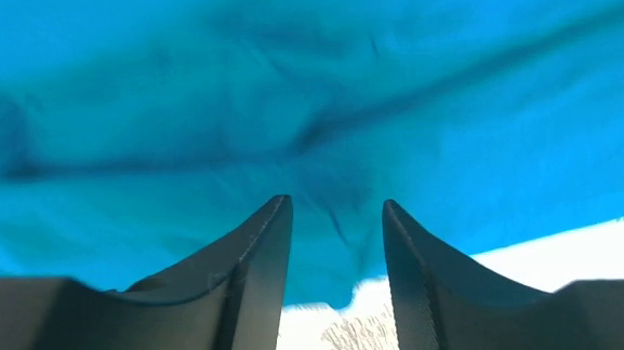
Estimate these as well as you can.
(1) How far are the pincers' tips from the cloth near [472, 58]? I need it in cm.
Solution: 7.9 centimetres.
